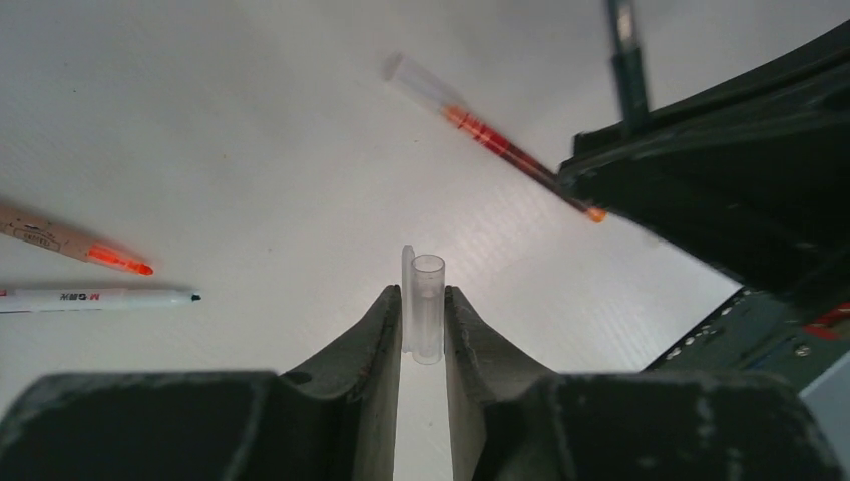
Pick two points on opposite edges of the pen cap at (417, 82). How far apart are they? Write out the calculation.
True size ≈ 3.7 cm
Edges: (388, 62), (450, 105)
Apparent size = √((450 - 388)² + (105 - 62)²) = 75 px
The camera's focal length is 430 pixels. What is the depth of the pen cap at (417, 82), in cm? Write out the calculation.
Depth = focal length × true size / apparent size = 430 × 3.7 / 75 = 21.2 cm
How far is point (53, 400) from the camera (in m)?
0.033
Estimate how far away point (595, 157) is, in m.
0.150
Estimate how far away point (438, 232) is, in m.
0.237
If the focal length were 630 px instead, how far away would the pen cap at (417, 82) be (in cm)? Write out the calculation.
Depth = focal length × true size / apparent size = 630 × 3.7 / 75 = 31.1 cm
